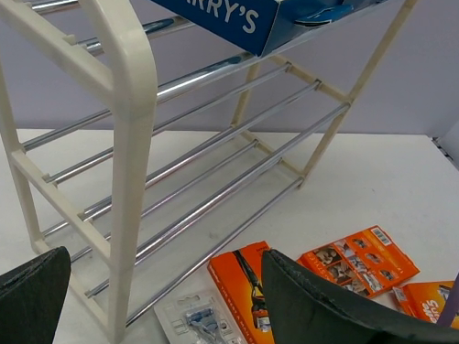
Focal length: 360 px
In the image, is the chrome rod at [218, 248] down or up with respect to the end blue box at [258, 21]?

Down

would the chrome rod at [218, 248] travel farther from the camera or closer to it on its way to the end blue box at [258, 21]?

Closer

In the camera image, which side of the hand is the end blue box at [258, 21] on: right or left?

Right

